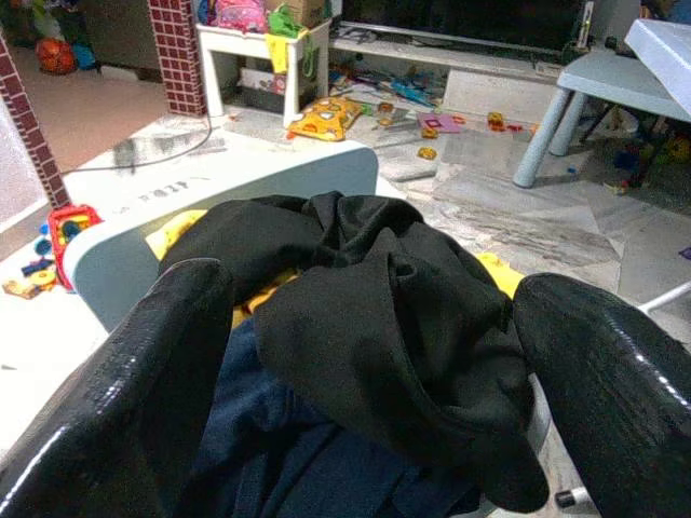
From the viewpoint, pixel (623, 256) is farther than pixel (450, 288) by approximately 1.177m.
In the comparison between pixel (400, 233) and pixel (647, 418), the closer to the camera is pixel (647, 418).
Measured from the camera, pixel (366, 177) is 0.557m away.
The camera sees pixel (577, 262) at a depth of 1.354m.
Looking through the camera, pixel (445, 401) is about 0.218m away.
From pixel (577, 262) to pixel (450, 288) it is 1.305m.
